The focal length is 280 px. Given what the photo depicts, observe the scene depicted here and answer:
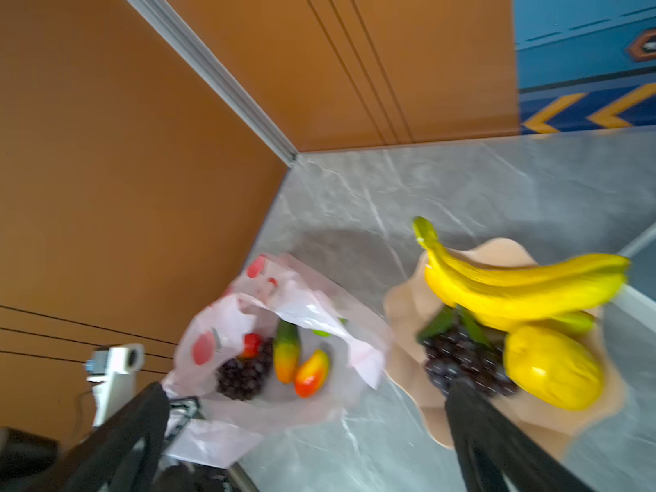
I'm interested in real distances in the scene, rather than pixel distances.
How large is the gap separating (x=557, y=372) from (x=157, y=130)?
0.797 meters

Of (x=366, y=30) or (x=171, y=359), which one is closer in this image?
(x=366, y=30)

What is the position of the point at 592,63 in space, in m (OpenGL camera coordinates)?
(0.364, 0.236, -0.401)

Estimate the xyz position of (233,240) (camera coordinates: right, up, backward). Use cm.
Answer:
(-28.8, 1.6, -81.1)

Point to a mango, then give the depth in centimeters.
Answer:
[313,373], 49.2 centimeters

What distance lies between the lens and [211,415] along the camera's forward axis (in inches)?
14.29

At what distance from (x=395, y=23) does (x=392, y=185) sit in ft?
0.901

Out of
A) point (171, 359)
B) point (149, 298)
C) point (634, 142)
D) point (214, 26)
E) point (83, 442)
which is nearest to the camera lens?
point (83, 442)

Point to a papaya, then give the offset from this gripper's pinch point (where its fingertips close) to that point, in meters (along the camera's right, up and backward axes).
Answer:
(287, 348), offset (-0.078, -0.141, -0.452)

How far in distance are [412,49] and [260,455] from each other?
737 mm

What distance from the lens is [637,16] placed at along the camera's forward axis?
34.3 cm

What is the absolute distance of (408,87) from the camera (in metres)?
0.537

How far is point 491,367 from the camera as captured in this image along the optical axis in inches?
13.92

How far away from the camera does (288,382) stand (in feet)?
1.763

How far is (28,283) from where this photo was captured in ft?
1.607

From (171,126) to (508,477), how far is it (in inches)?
30.55

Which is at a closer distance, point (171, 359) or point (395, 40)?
point (395, 40)

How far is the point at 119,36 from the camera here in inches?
21.20

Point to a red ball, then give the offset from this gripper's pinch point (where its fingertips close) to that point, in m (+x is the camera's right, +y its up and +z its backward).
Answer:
(251, 344), offset (-0.161, -0.146, -0.487)

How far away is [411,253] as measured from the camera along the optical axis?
532mm
